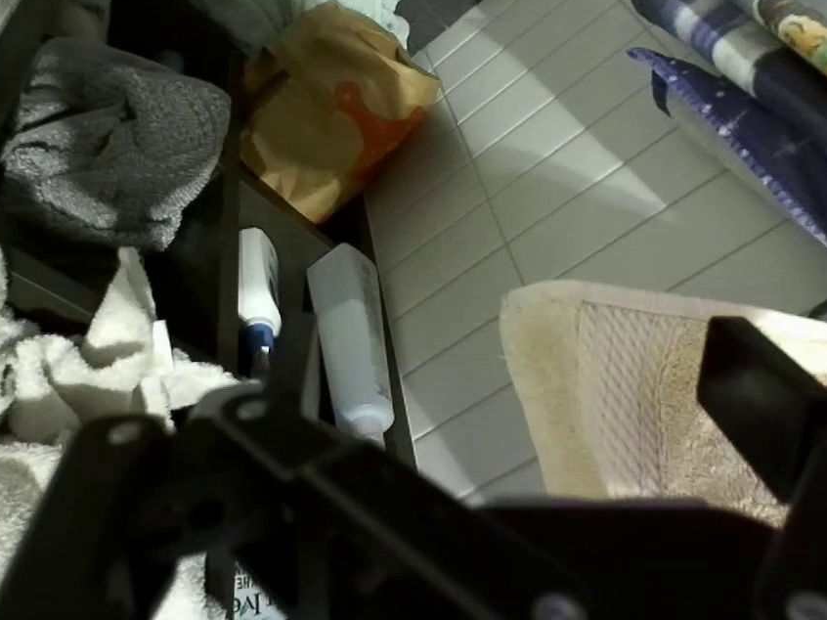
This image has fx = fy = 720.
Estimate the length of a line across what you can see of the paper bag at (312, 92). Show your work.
Actual span: about 18.6 cm
Opposite edges: (266, 48), (382, 160)
Apparent span = sqrt((382 - 266)^2 + (160 - 48)^2) = 161 px
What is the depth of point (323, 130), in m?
0.762
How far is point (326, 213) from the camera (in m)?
0.789
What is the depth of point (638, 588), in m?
0.083
